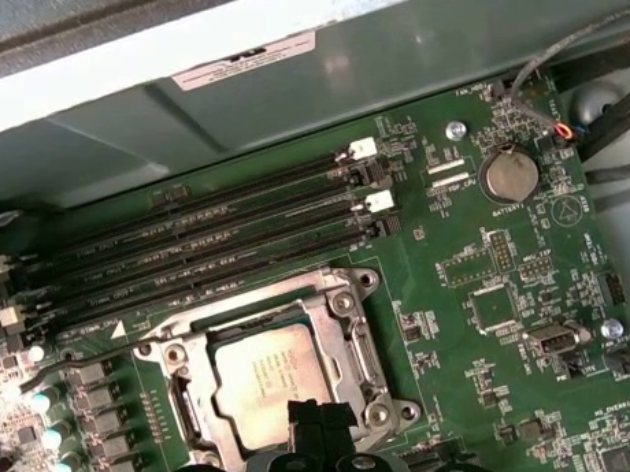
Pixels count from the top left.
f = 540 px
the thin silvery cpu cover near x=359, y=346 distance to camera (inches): 8.5
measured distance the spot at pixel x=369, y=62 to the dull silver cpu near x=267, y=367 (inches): 4.9
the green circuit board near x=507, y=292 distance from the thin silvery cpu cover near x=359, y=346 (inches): 2.5
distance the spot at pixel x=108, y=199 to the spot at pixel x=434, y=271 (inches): 5.3
